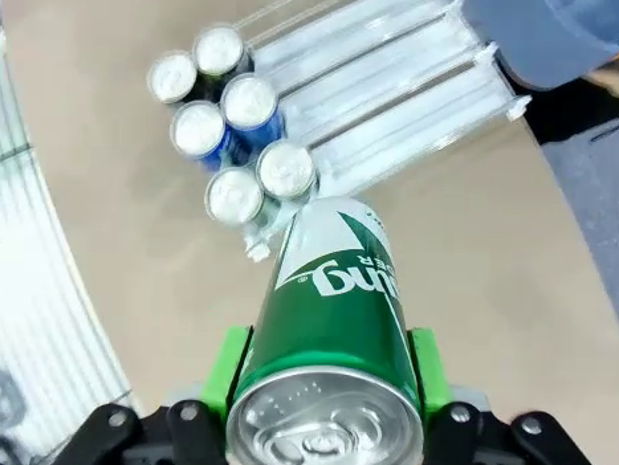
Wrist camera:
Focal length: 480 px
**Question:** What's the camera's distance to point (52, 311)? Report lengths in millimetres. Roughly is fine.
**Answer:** Approximately 703 mm.

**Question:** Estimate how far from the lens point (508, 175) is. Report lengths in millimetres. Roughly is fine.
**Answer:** It's 544 mm away.

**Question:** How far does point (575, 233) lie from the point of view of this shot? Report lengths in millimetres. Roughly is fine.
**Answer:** It's 536 mm away.

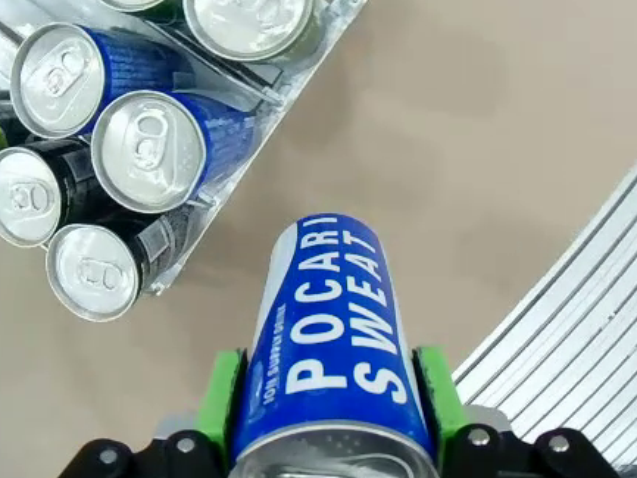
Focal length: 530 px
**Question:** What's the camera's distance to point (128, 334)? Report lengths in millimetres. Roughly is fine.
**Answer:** Approximately 399 mm.

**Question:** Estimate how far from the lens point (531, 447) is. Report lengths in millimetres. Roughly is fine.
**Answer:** It's 101 mm away.

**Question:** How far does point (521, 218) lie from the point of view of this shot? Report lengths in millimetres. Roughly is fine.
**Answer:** It's 356 mm away.

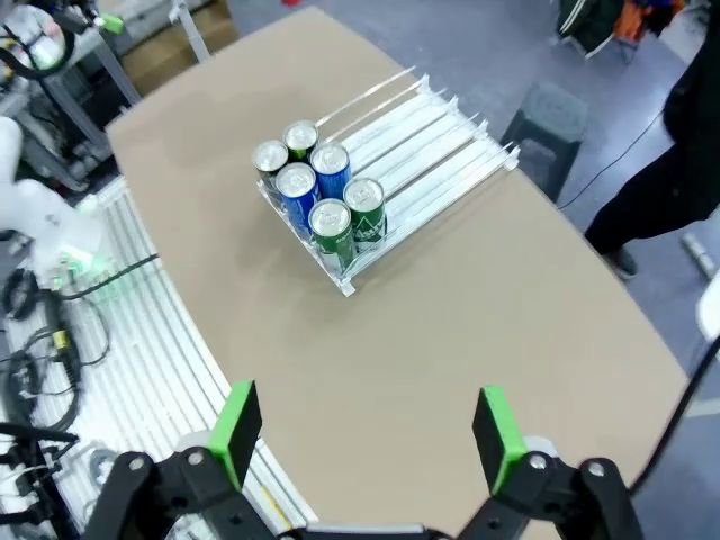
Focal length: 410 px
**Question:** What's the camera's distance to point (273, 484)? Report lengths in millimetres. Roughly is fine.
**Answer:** Approximately 643 mm.

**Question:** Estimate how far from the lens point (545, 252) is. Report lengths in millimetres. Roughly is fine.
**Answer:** It's 601 mm away.

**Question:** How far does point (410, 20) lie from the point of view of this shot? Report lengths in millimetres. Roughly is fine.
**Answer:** It's 2045 mm away.

